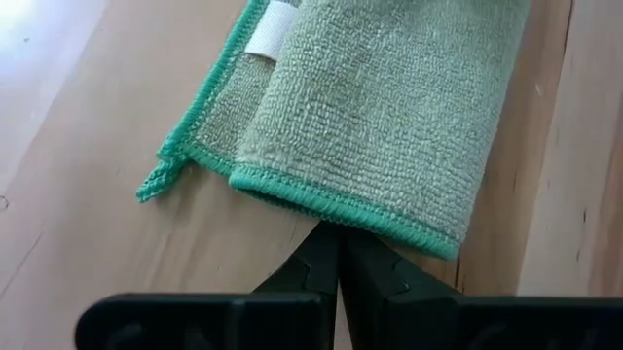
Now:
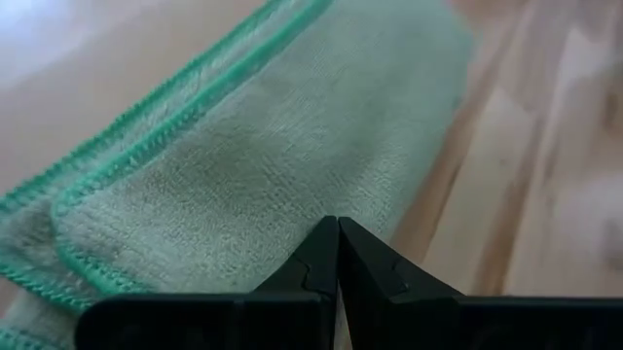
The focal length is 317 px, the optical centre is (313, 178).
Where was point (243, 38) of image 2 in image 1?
out of view
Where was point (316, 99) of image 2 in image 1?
out of view
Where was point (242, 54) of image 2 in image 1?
out of view
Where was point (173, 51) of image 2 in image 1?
out of view
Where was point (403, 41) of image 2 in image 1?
out of view
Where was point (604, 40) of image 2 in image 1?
out of view
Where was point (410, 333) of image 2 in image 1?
on the gripper
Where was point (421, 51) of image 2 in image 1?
out of view
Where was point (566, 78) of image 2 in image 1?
out of view
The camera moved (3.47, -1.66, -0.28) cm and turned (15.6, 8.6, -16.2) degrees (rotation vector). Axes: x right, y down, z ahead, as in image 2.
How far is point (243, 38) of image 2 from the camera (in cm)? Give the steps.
In image 1: out of view, so can't triangulate
Depth ≈ 16.6 cm
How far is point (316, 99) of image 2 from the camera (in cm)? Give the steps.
In image 1: out of view, so can't triangulate
Depth ≈ 16.0 cm
